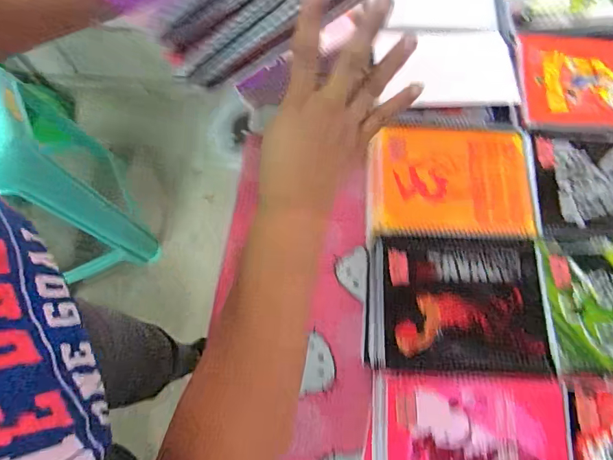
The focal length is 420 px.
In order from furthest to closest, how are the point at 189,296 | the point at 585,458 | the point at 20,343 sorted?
the point at 189,296 → the point at 585,458 → the point at 20,343

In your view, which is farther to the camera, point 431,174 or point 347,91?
point 431,174

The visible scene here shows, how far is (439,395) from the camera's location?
1.534ft

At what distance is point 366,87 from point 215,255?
1106mm

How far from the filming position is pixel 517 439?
0.448 m

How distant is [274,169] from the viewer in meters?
0.330

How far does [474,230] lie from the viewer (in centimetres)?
52.8

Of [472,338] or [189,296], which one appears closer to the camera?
[472,338]

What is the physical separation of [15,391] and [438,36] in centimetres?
65.9

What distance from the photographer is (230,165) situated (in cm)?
140.5

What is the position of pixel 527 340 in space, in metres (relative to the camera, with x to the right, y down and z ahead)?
(0.263, 0.132, 0.479)

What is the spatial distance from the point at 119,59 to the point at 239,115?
0.405 meters

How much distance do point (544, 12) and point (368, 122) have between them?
1.588 feet

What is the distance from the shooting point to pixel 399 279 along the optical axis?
1.677 ft

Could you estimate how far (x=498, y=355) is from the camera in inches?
18.90

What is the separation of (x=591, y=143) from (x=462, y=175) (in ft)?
0.633

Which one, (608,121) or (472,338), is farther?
(608,121)

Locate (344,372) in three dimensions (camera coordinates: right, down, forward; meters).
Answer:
(0.052, 0.193, 0.561)

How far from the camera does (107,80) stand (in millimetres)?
1509

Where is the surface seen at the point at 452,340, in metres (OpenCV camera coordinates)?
(0.175, 0.132, 0.490)

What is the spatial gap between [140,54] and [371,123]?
4.078 feet

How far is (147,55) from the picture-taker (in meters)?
1.332

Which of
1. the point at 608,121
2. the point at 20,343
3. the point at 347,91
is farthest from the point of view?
the point at 608,121
